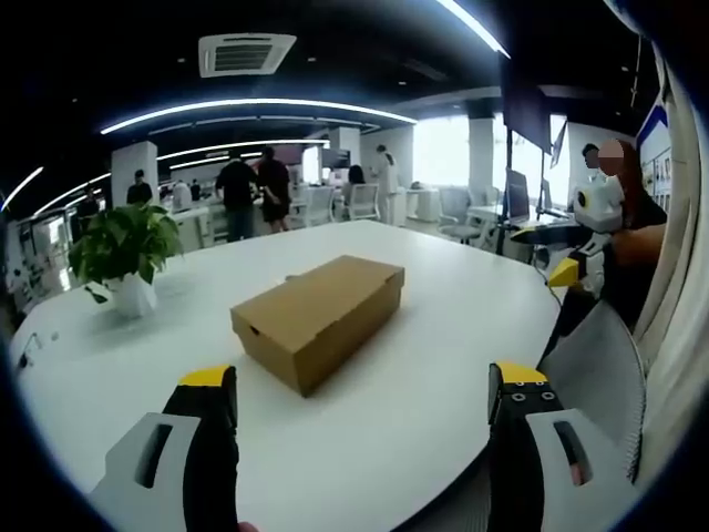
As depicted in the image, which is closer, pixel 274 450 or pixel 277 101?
pixel 274 450

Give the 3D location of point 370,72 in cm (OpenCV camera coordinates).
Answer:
(12.6, -327.1, 300.9)

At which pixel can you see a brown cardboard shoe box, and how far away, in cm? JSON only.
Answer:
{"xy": [318, 314], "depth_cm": 31.7}

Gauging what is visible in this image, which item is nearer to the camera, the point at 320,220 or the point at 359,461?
the point at 359,461

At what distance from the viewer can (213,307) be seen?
48.2cm

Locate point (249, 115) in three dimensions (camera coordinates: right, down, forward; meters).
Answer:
(-2.504, -3.278, 3.964)

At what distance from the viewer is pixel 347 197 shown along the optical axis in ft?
10.77

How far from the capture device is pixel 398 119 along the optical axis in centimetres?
498.5

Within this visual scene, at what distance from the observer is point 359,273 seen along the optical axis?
451 mm

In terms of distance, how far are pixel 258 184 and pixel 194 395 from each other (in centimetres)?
295.2

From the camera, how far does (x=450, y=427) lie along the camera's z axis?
224mm

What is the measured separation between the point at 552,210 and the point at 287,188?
2.85 metres

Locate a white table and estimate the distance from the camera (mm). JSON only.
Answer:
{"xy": [410, 400], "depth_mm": 273}

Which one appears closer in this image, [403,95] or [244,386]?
[244,386]

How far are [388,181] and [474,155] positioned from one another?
2.42 metres

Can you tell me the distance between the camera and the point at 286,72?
2664 mm

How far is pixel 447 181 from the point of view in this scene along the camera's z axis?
4968 mm

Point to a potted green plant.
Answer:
(121, 252)

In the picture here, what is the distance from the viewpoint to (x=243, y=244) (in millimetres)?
1002

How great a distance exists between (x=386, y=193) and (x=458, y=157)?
7.889ft
